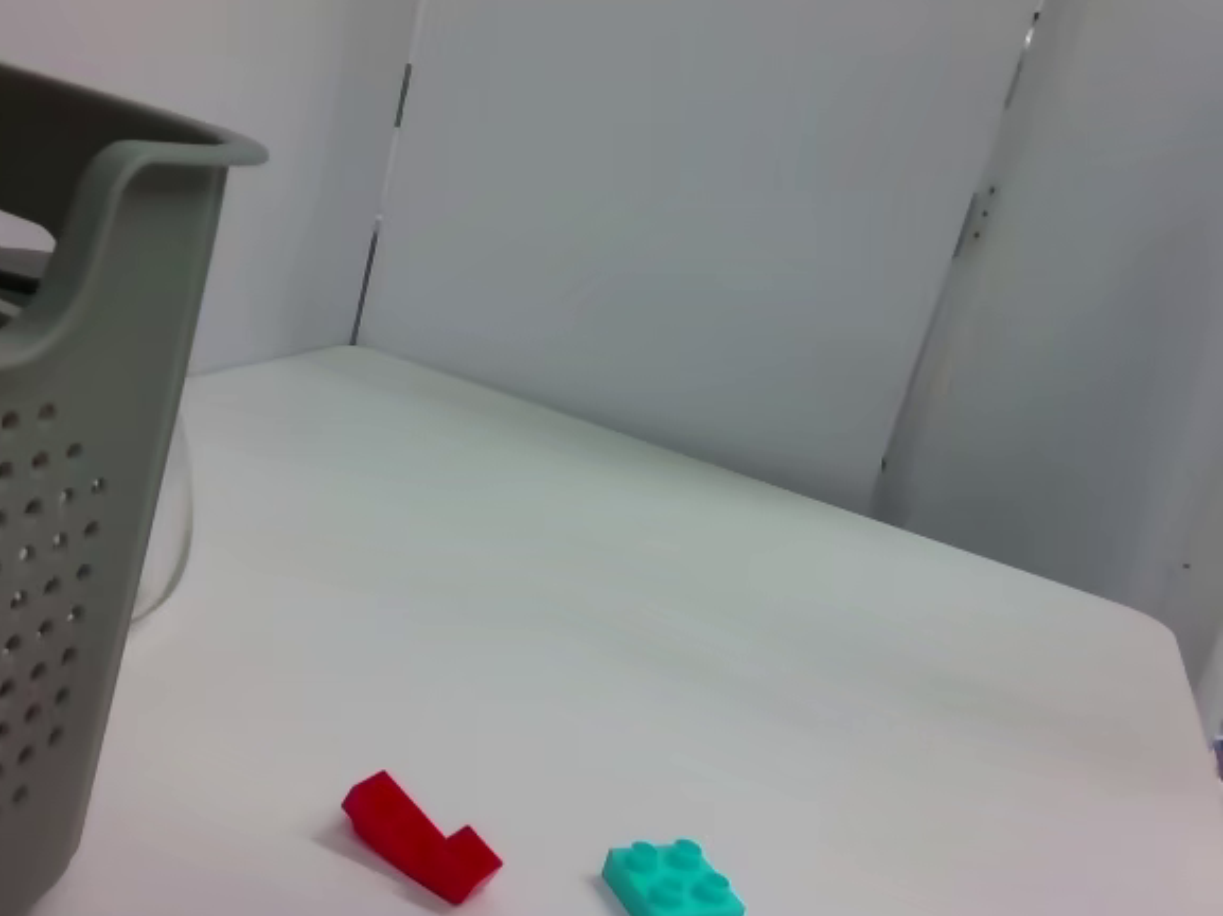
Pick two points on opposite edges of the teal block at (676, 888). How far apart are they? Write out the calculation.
Physical size ~ 3.5 cm
Opposite edges: (611, 888), (730, 888)
Size in the image = 730 - 611 = 119 px
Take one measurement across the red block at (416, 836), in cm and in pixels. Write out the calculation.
Physical size ~ 4.8 cm
Opposite edges: (351, 793), (483, 881)
Size in the image = sqrt((483 - 351)**2 + (881 - 793)**2) = 159 px
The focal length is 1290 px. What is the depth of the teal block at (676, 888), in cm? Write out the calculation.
Distance = focal length * physical size / size in the image = 1290 * 3.5 / 119 = 37.9 cm
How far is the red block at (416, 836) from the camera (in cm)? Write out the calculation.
Distance = focal length * physical size / size in the image = 1290 * 4.8 / 159 = 38.9 cm
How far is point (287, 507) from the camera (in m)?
0.631
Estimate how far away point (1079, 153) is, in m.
0.833
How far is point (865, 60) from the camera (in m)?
0.839
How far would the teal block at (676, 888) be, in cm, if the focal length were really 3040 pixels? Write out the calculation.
Distance = focal length * physical size / size in the image = 3040 * 3.5 / 119 = 89.4 cm
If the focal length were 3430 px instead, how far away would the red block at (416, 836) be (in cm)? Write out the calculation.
Distance = focal length * physical size / size in the image = 3430 * 4.8 / 159 = 103.5 cm
